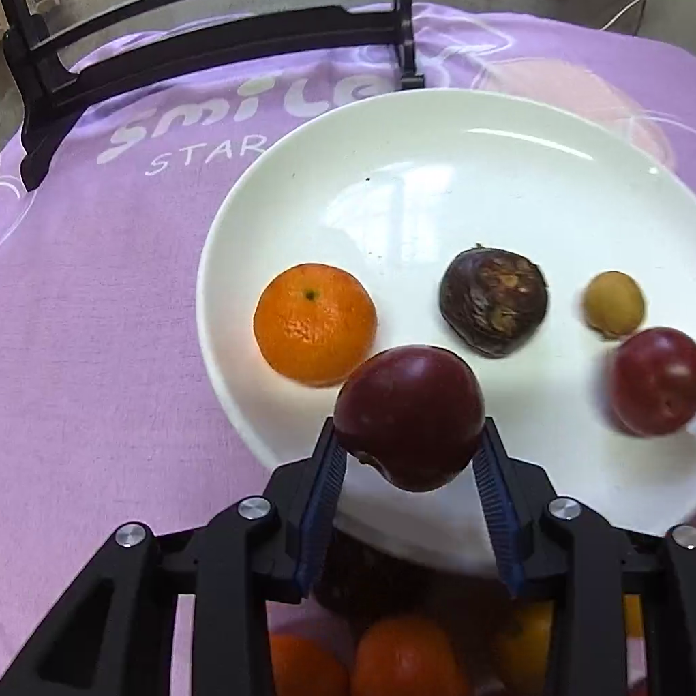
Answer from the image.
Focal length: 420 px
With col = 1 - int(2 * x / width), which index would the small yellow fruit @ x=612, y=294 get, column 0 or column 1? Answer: column 0
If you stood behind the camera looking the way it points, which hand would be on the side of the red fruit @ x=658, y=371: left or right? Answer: right
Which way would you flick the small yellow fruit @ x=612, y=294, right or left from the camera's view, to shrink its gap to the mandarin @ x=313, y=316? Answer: left
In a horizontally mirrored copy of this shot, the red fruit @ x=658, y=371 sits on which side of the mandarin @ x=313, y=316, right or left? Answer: left
